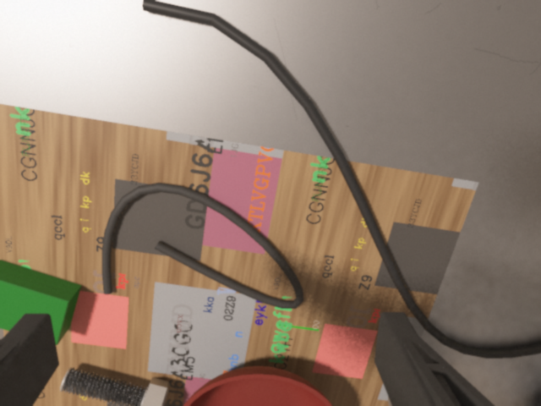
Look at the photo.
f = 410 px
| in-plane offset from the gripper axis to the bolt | left: 8.4 cm; down: 12.6 cm |
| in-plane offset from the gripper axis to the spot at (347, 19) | right: 5.9 cm; up: 10.0 cm |
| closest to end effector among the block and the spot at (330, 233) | the spot at (330, 233) |
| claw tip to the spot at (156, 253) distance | 13.9 cm |
